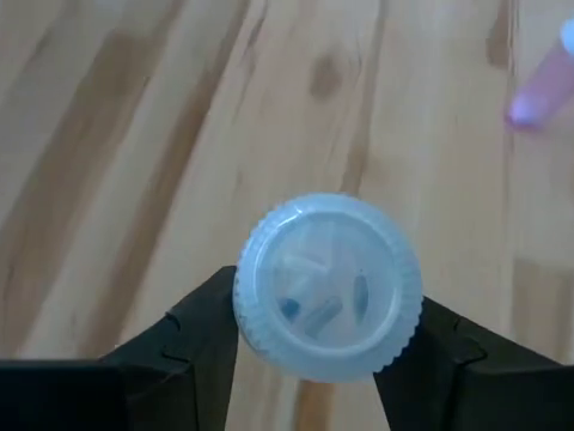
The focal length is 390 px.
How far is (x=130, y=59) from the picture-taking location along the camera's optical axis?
0.816 feet

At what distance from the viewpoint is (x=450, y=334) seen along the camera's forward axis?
2.72 inches

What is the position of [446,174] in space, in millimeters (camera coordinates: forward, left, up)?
(222, -90, 23)

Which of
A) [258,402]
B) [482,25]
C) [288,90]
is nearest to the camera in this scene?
[258,402]

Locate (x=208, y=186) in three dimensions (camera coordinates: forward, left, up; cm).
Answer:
(21.5, 4.4, 1.6)

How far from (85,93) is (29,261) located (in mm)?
109

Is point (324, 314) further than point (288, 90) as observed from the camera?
No

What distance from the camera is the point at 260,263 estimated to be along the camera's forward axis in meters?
0.077

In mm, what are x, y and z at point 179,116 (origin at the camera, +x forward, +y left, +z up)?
(232, 65, 60)

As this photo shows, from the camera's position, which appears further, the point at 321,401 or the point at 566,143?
the point at 566,143

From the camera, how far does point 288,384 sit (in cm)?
17.7

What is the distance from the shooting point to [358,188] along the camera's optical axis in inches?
8.53

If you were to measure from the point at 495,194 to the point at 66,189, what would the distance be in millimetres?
239

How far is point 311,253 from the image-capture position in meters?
0.078

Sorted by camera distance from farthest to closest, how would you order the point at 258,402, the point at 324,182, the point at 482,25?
the point at 482,25 > the point at 324,182 > the point at 258,402

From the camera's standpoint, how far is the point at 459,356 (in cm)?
6.2

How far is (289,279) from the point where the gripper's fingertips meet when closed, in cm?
3.4

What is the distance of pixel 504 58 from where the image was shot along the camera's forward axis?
25.6 cm

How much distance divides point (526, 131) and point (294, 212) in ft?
0.705

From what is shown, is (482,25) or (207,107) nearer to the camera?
(207,107)

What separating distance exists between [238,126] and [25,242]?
0.436ft

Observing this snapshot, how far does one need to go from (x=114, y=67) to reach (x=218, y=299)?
8.77 inches

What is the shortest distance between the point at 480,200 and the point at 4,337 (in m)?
0.255

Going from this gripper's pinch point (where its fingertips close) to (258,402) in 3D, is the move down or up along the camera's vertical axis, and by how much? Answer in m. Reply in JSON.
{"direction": "down", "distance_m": 0.065}

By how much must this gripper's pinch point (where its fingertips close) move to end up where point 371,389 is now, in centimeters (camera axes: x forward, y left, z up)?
(6.8, -3.3, -6.0)

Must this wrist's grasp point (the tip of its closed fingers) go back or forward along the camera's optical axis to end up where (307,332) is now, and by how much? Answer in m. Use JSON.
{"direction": "back", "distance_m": 0.035}

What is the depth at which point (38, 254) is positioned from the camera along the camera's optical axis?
0.197 m
